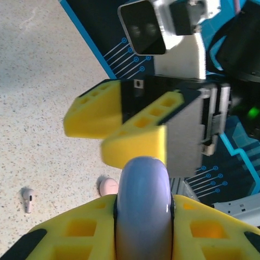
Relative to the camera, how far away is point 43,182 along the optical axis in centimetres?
34.1

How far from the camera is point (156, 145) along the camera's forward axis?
119 millimetres

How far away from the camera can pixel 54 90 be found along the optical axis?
461 millimetres

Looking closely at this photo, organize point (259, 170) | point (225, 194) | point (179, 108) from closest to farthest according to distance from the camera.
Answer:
1. point (179, 108)
2. point (259, 170)
3. point (225, 194)

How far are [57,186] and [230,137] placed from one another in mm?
587

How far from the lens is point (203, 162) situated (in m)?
0.771

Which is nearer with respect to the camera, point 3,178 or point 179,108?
point 179,108

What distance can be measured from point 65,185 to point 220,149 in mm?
565

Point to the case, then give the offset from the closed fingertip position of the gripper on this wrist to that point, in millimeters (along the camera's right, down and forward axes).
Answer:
(144, 208), offset (-1, -8, -22)

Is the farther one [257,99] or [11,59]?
[11,59]

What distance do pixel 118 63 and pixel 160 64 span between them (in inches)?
22.64

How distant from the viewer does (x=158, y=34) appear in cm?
16.0

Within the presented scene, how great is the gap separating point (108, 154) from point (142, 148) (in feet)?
0.065

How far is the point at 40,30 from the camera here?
0.516 m

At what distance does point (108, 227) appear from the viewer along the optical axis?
2.71 inches

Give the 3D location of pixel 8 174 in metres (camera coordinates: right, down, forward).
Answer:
(-0.172, 0.063, 0.306)

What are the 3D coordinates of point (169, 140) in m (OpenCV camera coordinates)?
(0.023, 0.006, 0.122)

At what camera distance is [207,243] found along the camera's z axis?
0.059 meters
